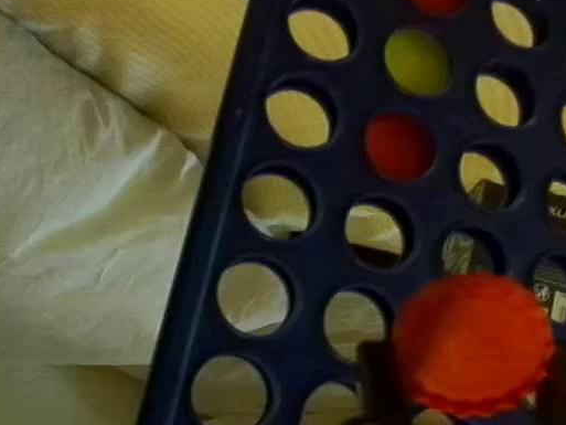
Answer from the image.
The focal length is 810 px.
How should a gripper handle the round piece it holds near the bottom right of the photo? Grip it gently by its ridged edge so it doesn't slip.
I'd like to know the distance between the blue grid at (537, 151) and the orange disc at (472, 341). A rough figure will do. ~13 centimetres
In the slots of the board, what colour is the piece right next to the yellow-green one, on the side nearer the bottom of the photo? Red
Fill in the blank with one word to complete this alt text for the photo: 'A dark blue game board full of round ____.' Holes
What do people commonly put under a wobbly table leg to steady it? A folded piece of paper
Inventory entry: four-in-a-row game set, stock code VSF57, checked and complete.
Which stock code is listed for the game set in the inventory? The game set's stock code is VSF57.
